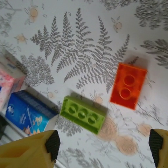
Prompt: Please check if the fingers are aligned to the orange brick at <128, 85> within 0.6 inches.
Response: Nope.

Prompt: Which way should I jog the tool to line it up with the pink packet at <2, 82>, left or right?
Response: Left.

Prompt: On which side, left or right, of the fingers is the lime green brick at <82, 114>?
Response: left

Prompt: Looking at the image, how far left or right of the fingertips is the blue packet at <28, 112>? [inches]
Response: Probably 4.3 inches left.

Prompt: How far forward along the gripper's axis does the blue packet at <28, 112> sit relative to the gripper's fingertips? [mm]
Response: Estimated 96 millimetres.

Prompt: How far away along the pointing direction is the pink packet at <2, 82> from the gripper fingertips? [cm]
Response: 11.7 centimetres along the approach axis.

